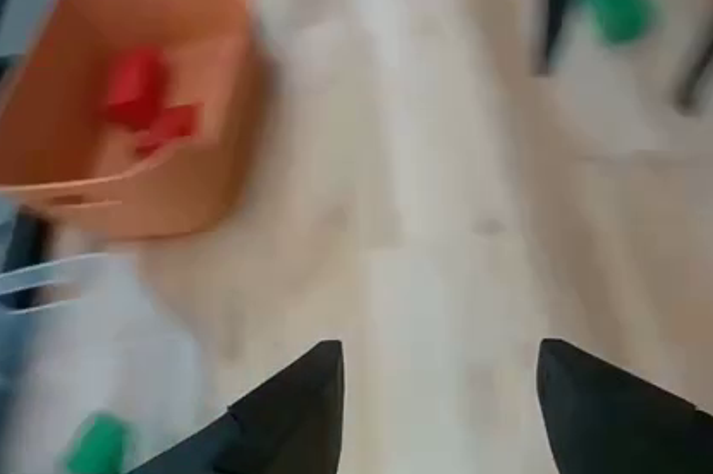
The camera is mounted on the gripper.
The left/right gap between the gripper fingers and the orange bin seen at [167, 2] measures 18 centimetres left.
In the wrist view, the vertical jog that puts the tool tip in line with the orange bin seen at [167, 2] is 10 centimetres up.
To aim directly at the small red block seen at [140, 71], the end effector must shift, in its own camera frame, up.
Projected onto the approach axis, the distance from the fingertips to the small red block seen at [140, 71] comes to 32 centimetres.
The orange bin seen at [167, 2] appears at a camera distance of 41 centimetres.
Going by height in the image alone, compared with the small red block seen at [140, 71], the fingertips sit lower.
